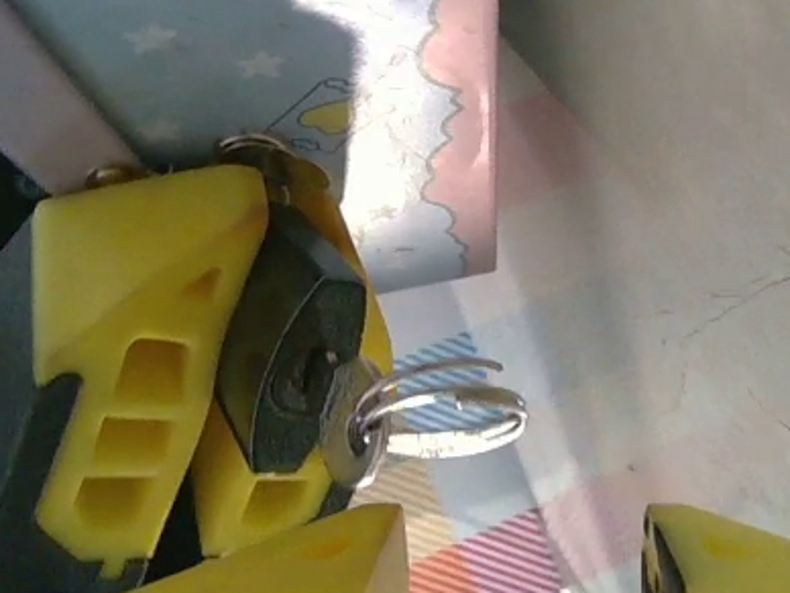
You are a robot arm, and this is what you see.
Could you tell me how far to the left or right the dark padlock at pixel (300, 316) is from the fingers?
About 31 mm left, I think.
